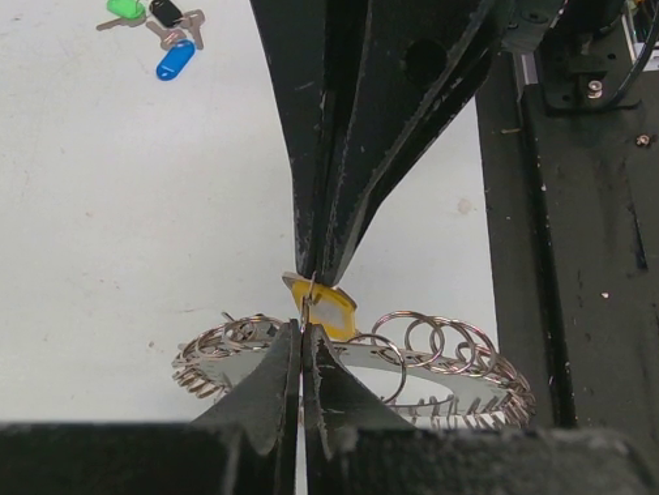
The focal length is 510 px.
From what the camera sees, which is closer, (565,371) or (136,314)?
(565,371)

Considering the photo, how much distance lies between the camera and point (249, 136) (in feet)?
1.453

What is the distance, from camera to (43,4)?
0.547m

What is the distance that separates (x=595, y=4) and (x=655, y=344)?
0.257 meters

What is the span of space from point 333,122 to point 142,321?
12.01 inches

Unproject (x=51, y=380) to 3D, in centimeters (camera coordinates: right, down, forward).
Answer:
(-20.7, 9.9, 36.4)

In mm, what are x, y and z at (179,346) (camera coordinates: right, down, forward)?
(-110, 72, 365)

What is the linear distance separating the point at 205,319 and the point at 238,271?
0.145 ft

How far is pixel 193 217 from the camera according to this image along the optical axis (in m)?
0.413

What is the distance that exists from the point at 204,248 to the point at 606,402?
301 mm

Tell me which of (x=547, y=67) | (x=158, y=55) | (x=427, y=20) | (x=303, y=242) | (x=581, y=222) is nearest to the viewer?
(x=427, y=20)

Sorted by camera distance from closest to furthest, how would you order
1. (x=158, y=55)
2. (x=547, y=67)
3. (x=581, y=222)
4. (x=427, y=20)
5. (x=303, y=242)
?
(x=427, y=20), (x=303, y=242), (x=581, y=222), (x=547, y=67), (x=158, y=55)

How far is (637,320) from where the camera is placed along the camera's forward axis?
0.344 m

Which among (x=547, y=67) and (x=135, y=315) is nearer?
(x=135, y=315)

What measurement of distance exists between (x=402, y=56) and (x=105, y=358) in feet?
1.126

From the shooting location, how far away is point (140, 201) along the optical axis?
425 mm

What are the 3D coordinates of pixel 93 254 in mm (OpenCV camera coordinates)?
(-193, 5, 408)

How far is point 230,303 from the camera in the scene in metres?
0.378

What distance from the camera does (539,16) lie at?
0.134 metres

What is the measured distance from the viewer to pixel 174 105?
1.532ft

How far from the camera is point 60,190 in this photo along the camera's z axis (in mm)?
439

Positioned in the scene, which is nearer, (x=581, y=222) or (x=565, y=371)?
(x=565, y=371)

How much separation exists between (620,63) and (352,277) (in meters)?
0.281
